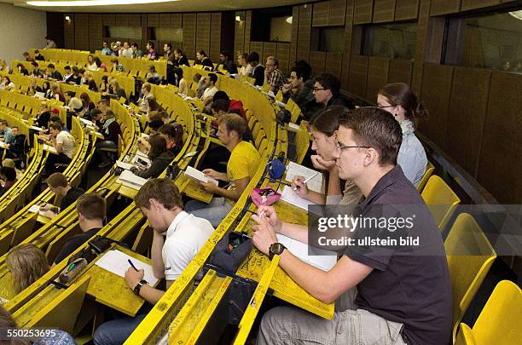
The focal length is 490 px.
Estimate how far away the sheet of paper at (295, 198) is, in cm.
290.0
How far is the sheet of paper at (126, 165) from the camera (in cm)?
499.2
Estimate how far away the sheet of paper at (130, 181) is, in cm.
423.2
